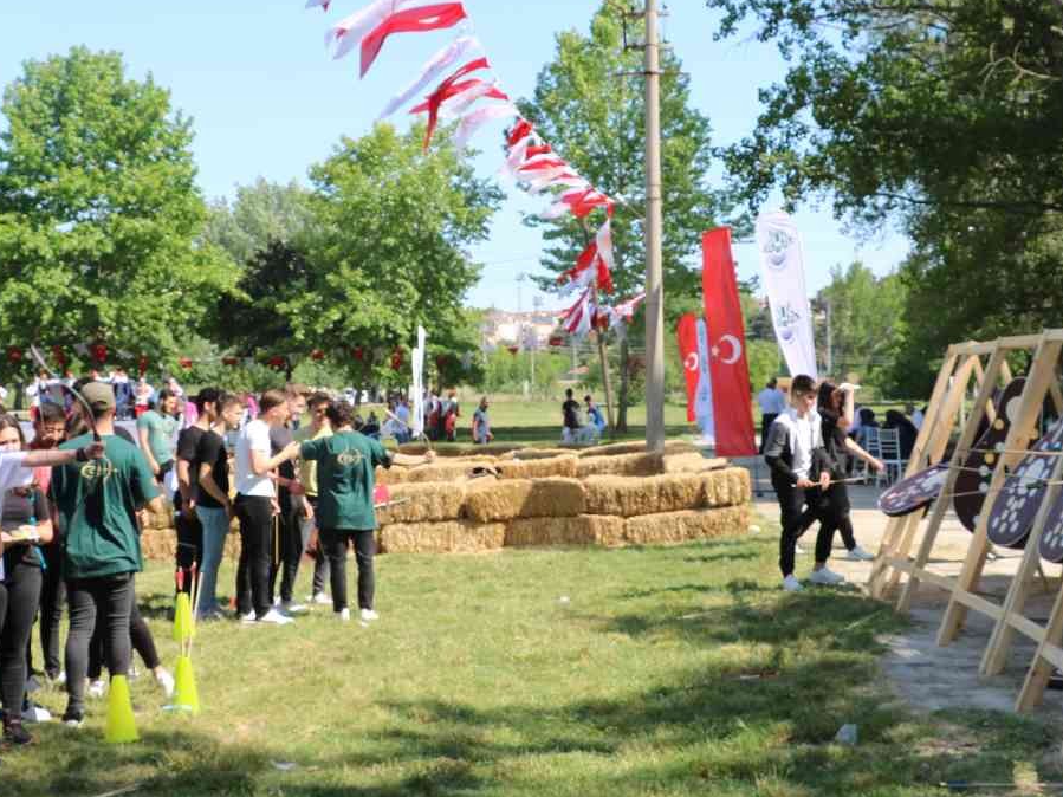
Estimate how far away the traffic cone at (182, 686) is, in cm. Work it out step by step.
Opposite edges: (188, 653), (180, 711)
Physical span across the view ≈ 33.2 cm
Apparent span = √((188 − 180)² + (711 − 653)²) = 59 px
Focal length ≈ 1400 px
Depth = focal length × physical span ÷ apparent span = 1400 × 33.2 ÷ 59 = 787.8 cm
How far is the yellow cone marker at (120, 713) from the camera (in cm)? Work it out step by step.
Opposite edges: (113, 675), (127, 743)
Physical span across the view ≈ 36.4 cm
Apparent span = √((127 − 113)² + (743 − 675)²) = 69 px
Depth = focal length × physical span ÷ apparent span = 1400 × 36.4 ÷ 69 = 738.6 cm
